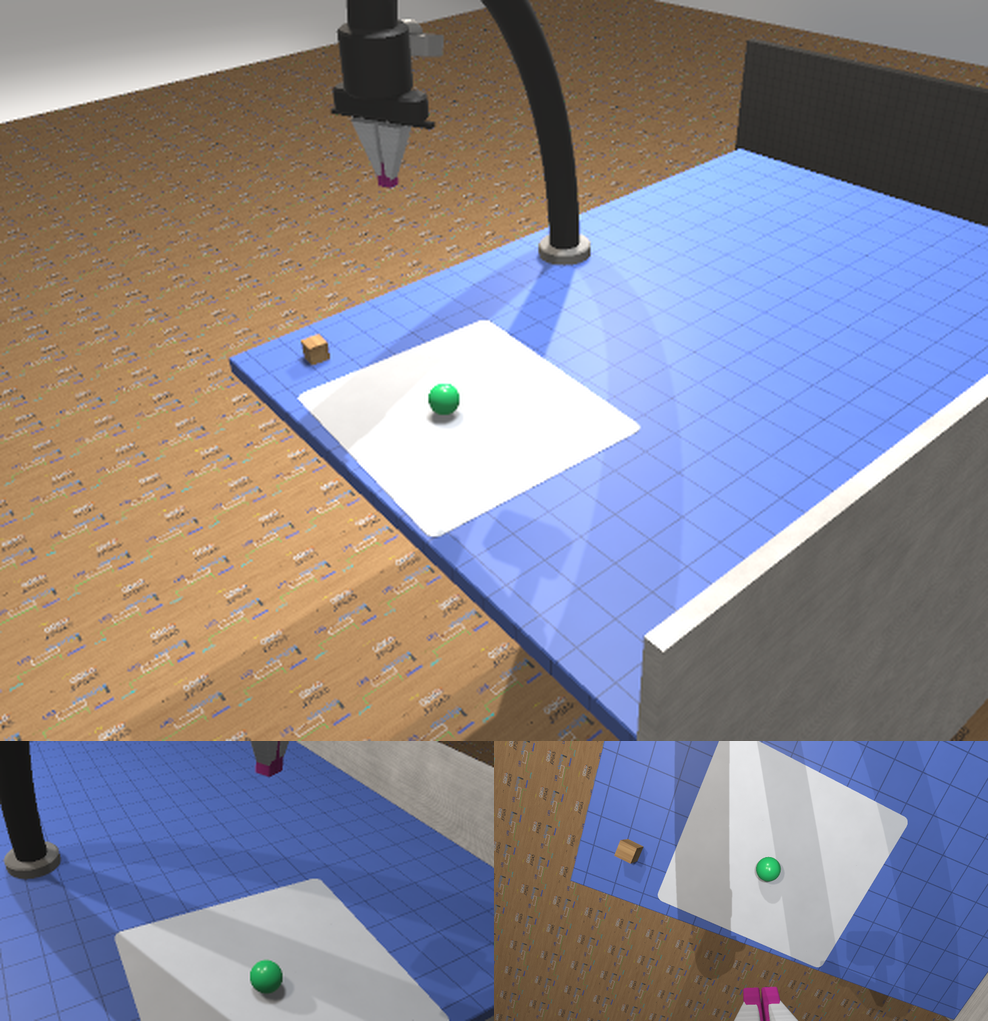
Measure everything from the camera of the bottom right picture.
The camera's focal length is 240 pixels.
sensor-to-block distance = 0.411 metres
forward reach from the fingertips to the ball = 0.280 metres
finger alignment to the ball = right 0.040 metres and up 0.024 metres
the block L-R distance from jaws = left 0.194 metres
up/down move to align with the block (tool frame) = up 0.052 metres
